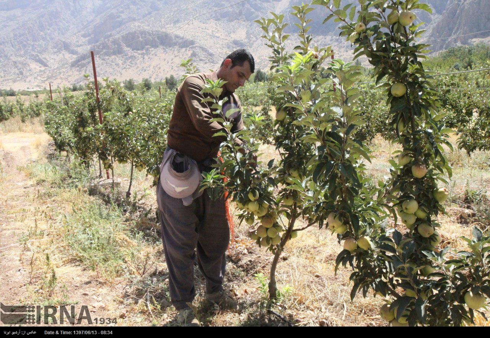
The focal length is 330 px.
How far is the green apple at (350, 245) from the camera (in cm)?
170.6
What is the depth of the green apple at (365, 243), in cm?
168.7
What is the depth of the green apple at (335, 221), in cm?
170.3
